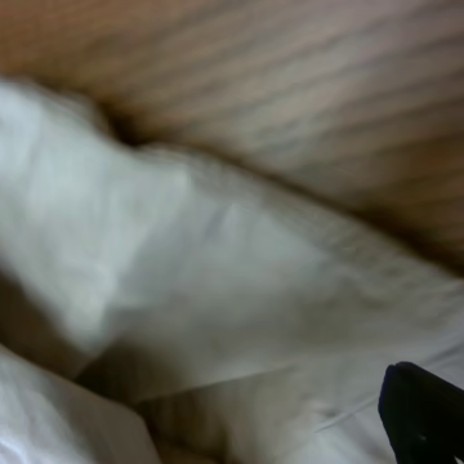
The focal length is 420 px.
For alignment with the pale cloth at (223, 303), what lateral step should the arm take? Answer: Right 1.5 cm.
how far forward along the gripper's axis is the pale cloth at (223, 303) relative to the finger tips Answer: Around 8.1 cm.
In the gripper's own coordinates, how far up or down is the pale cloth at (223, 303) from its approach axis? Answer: Down 3.3 cm.
